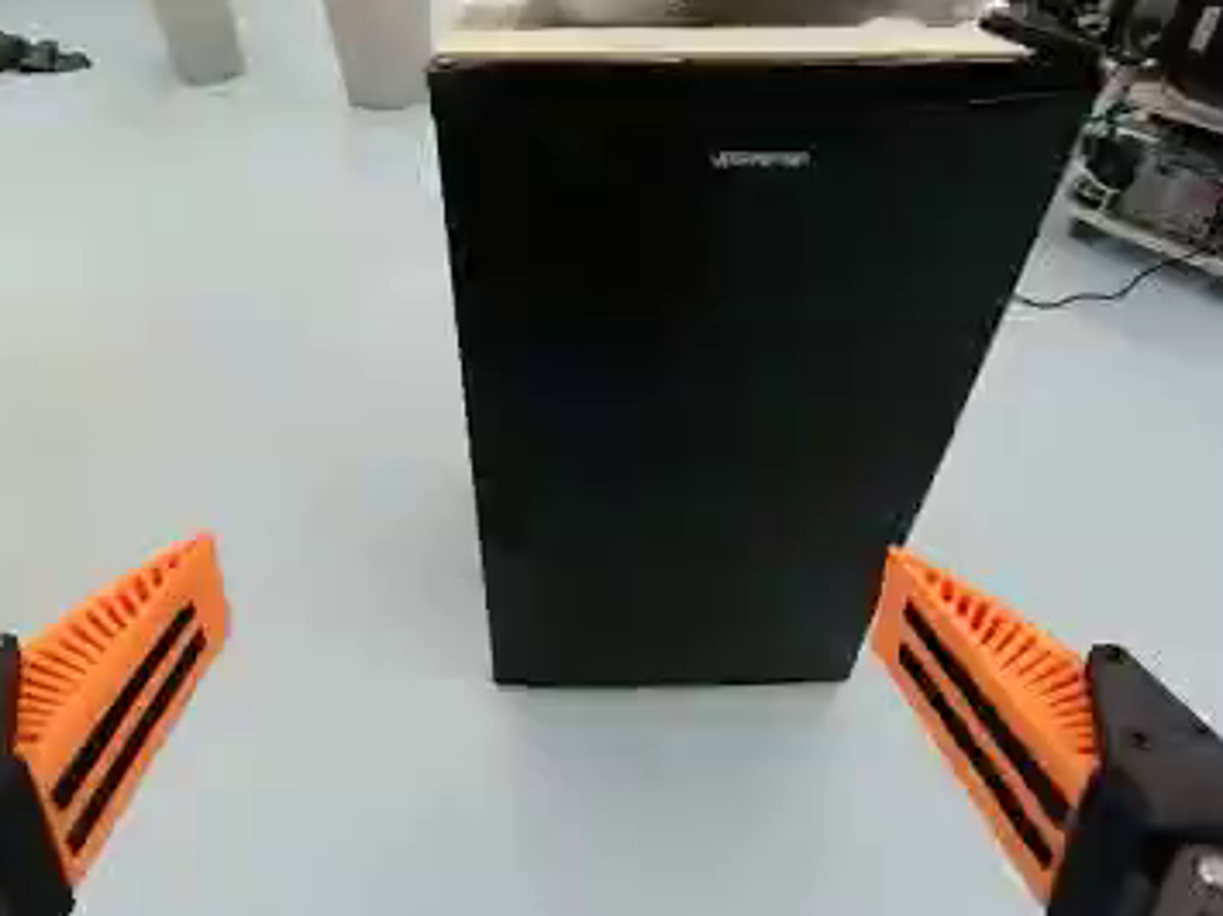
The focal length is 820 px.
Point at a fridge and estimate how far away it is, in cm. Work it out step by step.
Location: (756, 349)
Edge pixels: (456, 325), (1021, 269)
Size in the image = √((1021 − 456)² + (325 − 269)²) = 568 px
Actual size ≈ 46.3 cm
Depth = focal length × actual size ÷ size in the image = 820 × 46.3 ÷ 568 = 66.8 cm
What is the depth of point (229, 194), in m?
2.070
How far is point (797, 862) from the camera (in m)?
0.904
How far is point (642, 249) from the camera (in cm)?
64.3
